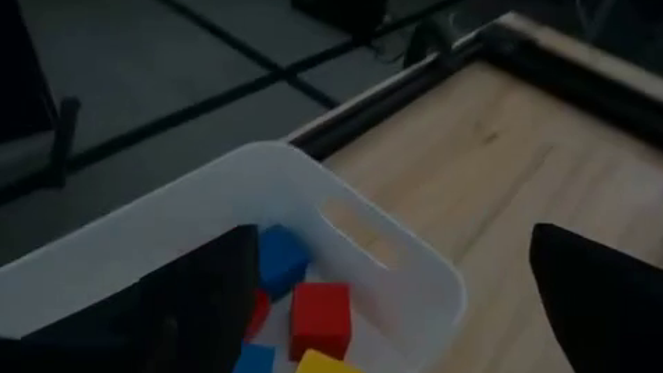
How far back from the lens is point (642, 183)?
approx. 40 cm
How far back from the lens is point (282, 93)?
approx. 190 cm
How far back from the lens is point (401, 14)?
approx. 264 cm
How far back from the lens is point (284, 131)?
approx. 172 cm
